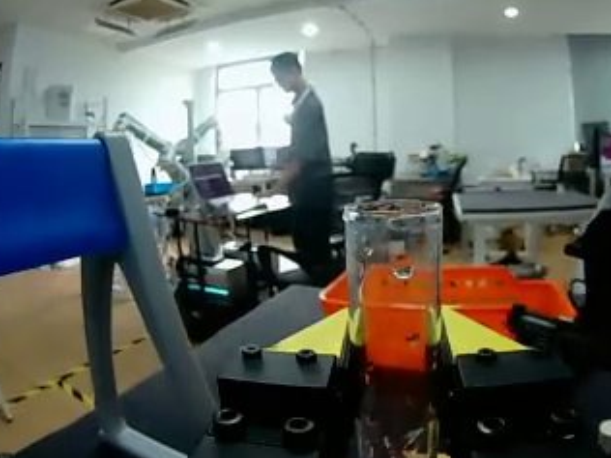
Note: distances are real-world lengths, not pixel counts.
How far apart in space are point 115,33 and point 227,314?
3.840 metres

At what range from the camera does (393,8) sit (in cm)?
377.2

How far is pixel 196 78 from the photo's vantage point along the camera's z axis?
19.580ft

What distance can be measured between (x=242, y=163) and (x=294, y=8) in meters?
2.654

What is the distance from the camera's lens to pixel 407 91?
16.272ft

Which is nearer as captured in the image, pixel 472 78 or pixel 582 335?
pixel 582 335

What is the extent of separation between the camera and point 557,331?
7.73 inches

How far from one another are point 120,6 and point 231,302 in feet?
10.372

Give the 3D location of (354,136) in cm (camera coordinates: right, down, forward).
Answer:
(64.5, -122.6, 532.2)

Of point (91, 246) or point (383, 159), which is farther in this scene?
point (383, 159)

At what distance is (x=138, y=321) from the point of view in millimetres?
2510

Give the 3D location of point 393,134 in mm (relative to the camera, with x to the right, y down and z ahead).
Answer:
(1128, -1219, 5118)

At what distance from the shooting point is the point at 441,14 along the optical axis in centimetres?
387.6

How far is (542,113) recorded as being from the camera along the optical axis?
4364mm

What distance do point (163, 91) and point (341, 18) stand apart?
2.866 metres

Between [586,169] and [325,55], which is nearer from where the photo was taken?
[586,169]

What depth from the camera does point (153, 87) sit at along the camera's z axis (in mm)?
5334
